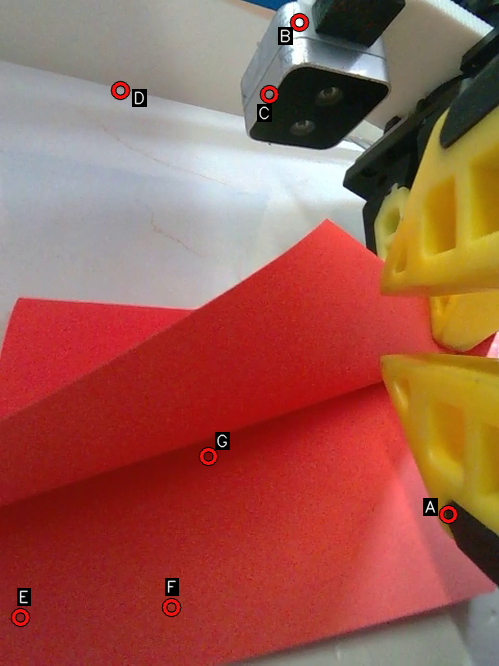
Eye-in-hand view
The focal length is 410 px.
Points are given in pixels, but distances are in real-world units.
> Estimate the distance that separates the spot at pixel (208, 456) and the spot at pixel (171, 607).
approx. 0.032 meters
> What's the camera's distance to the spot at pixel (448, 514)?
approx. 0.064 meters
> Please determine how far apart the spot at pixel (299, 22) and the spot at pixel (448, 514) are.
approx. 0.138 meters
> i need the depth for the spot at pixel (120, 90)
approx. 0.493 meters
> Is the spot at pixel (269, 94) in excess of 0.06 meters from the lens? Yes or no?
yes
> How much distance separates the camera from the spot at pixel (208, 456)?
approx. 0.095 meters
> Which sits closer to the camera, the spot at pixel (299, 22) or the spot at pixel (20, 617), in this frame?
the spot at pixel (20, 617)
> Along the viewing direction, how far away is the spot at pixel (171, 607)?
approx. 0.070 meters
